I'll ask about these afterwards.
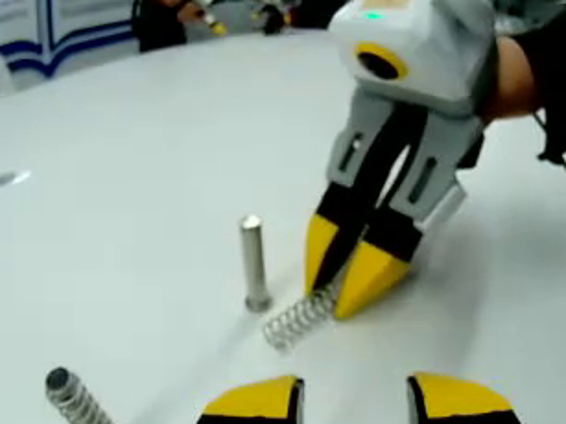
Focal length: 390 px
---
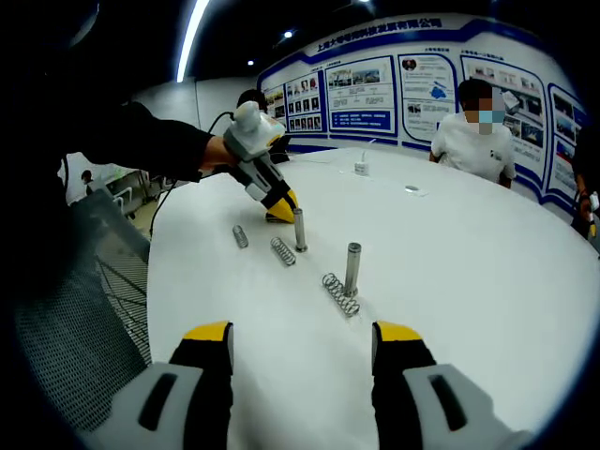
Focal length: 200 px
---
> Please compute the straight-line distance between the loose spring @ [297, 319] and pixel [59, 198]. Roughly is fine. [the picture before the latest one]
0.27 m
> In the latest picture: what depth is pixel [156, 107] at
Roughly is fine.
2.69 m
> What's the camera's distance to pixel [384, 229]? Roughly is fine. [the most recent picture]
0.30 m
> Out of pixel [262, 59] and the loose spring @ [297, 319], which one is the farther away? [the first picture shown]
Pixel [262, 59]
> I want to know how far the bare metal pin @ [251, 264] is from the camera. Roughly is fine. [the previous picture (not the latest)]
0.21 m
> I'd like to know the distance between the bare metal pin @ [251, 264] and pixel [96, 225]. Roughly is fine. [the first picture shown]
0.17 m
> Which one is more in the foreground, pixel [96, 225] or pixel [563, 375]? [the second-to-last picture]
Pixel [563, 375]
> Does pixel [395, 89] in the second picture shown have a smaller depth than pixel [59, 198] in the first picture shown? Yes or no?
No
